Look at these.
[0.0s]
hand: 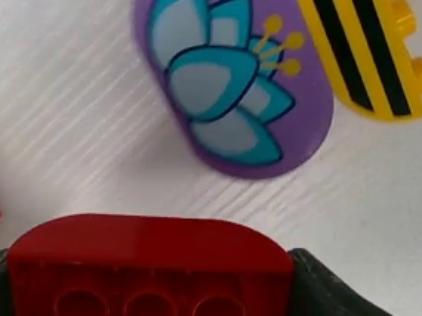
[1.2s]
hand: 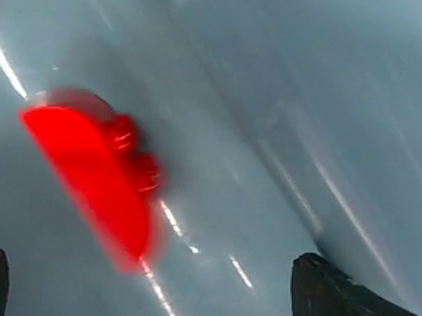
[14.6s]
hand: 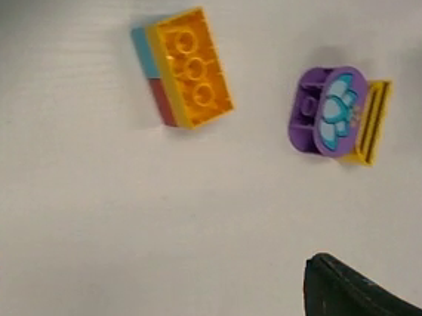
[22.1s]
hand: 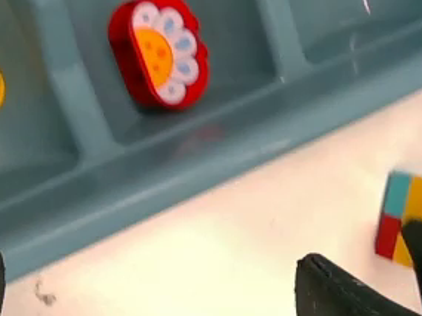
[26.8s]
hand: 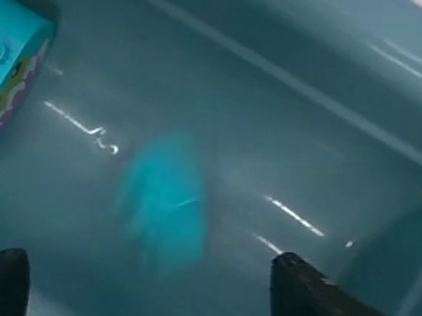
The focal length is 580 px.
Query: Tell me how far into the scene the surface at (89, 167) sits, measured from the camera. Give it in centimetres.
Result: 24.1 cm.
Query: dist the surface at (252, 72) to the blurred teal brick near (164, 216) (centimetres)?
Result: 6.7 cm.
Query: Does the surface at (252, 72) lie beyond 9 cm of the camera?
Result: Yes.
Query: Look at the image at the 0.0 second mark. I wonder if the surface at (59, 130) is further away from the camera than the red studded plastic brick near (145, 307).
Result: Yes.
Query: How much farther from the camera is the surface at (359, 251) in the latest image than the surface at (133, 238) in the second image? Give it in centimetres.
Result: 5.5 cm.
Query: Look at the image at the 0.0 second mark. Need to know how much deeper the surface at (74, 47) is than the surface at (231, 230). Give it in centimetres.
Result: 2.8 cm.
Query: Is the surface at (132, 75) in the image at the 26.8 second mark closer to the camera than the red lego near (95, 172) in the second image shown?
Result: No.
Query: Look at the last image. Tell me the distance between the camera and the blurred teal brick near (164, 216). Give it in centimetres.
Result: 23.4 cm.
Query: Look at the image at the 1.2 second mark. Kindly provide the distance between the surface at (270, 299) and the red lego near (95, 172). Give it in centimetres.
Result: 8.3 cm.
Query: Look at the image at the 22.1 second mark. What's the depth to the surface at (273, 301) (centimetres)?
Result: 40.7 cm.
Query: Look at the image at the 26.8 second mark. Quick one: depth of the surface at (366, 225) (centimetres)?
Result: 23.8 cm.
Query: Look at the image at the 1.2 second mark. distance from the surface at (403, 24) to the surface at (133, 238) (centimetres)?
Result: 10.7 cm.
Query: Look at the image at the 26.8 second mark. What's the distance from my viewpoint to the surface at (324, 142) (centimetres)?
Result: 22.4 cm.
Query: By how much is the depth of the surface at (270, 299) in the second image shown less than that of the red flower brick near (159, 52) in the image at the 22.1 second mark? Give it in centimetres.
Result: 9.2 cm.
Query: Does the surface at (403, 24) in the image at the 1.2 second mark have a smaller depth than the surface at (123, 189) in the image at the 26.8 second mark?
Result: Yes.
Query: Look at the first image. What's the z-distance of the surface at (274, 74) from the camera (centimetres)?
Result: 14.2 cm.
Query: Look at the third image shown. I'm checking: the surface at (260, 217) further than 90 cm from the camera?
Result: No.
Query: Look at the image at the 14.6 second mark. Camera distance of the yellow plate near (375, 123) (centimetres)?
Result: 42.0 cm.
